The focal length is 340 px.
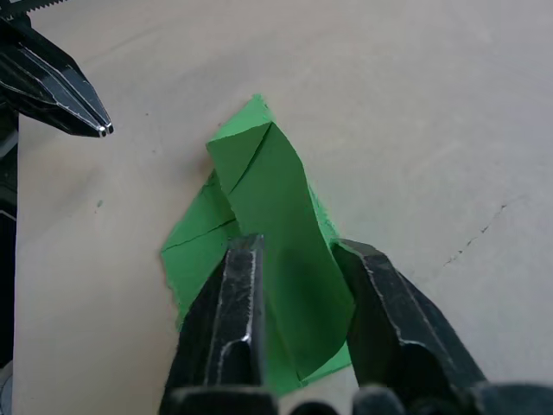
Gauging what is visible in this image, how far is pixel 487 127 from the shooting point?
129mm

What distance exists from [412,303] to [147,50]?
0.263m

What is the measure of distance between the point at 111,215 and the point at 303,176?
118mm

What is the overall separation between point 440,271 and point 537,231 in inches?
1.26

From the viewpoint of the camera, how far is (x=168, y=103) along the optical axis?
0.700 ft

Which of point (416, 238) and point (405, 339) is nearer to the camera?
point (405, 339)

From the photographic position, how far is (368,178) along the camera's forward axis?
0.449ft

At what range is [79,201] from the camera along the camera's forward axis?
7.67 inches

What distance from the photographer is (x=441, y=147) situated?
13.2cm

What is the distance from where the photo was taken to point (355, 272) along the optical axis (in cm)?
8.1

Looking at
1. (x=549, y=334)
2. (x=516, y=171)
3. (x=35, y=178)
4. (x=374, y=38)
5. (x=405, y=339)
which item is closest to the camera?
(x=405, y=339)

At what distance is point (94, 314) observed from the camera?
150 mm

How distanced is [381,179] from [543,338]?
7.1cm

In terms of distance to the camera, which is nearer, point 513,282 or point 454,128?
point 513,282

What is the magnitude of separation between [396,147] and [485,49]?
6.3 centimetres

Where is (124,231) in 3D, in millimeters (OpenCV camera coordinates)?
(-77, 14, 172)

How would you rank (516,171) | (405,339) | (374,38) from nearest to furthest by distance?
(405,339) < (516,171) < (374,38)

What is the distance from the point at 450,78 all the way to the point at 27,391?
0.224m

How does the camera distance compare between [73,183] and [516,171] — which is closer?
[516,171]

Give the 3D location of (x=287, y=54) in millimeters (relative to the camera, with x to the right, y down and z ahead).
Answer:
(6, -87, 195)

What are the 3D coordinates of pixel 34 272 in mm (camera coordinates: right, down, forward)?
(-126, 36, 175)

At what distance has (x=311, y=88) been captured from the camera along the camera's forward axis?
17.4 centimetres

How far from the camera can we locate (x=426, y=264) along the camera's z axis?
0.113 metres
